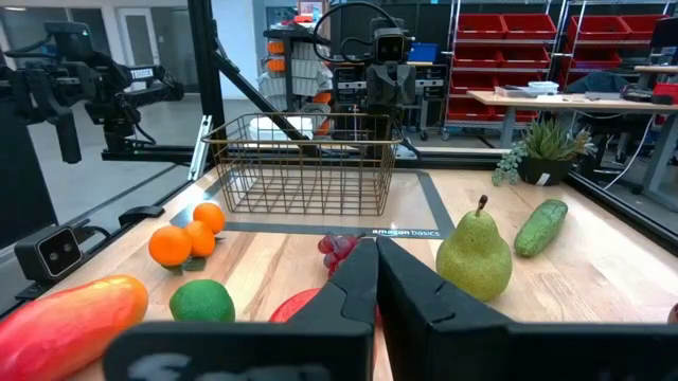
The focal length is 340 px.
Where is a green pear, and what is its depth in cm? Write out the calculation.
Pixel: (474, 252)
Opposite edges: (455, 229), (510, 273)
Span in pixels = √((510 − 455)² + (273 − 229)²) = 70 px
Physical span ≈ 6.6 cm
Distance = focal length × physical span ÷ span in pixels = 340 × 6.6 ÷ 70 = 32.1 cm
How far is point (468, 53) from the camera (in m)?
4.067
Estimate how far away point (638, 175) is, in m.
2.860
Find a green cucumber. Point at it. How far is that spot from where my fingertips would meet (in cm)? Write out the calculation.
Where the fingertips would meet: at (373, 250), depth ≈ 10.9 cm
Green cucumber: at (540, 229), depth ≈ 42.8 cm
Ahead = object depth − fingertip depth = 42.8 − 10.9 = 31.9 cm
Right of the fingertips ≈ 24.2 cm
Down from the fingertips ≈ 2.8 cm
Straight-line distance = √(ahead² + right² + down²) = √(31.9² + 24.2² + 2.8²) = 40.1 cm
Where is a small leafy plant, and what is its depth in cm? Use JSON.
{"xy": [549, 143], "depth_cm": 60.4}
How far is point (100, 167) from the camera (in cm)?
319.3
